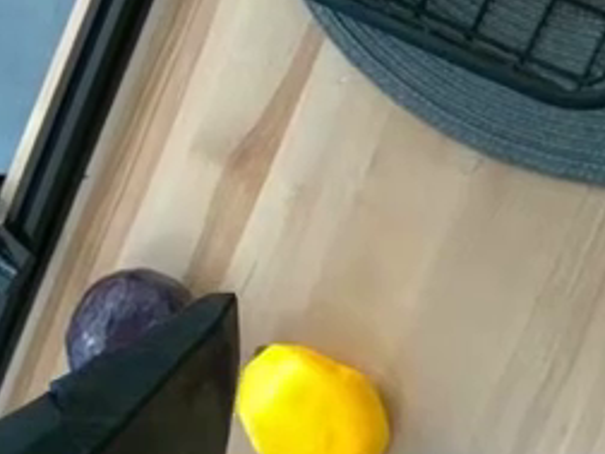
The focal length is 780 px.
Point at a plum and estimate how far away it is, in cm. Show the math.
Position in the image: (123, 313)
Opposite edges: (65, 336), (177, 280)
Apparent size = √((177 - 65)² + (336 - 280)²) = 125 px
True size ≈ 5.2 cm
Distance = focal length · true size / apparent size = 780 · 5.2 / 125 = 32.4 cm
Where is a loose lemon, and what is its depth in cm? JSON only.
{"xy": [310, 419], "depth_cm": 30.5}
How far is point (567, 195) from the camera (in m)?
0.319
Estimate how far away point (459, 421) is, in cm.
32.6
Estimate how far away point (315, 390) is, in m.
0.308
